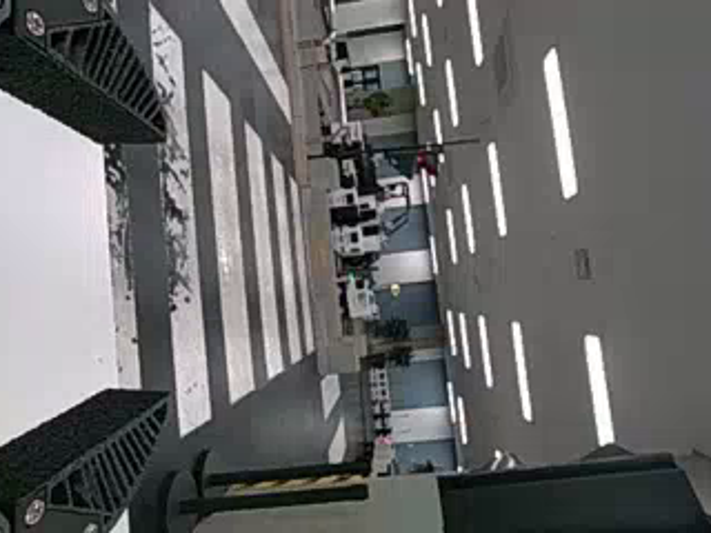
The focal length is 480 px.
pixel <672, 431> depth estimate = 2.930m.
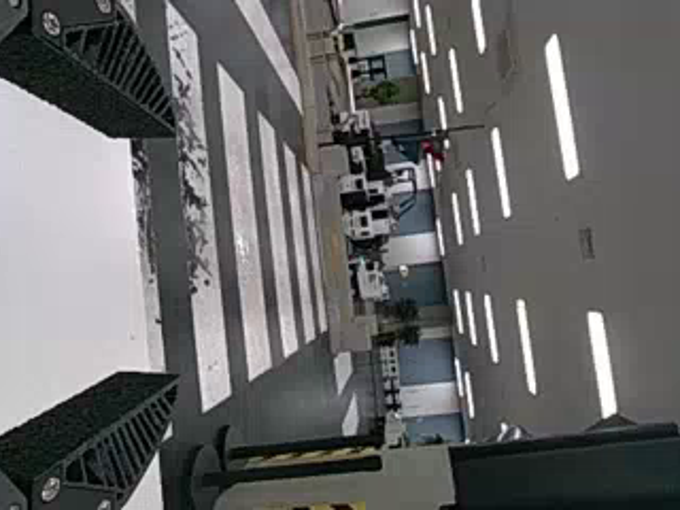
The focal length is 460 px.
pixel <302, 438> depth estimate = 4.291m.
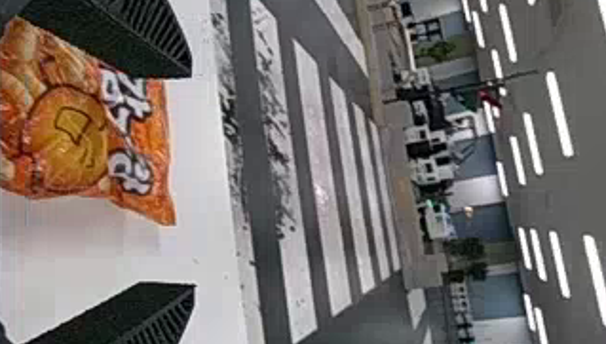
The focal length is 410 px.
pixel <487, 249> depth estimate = 12.950m.
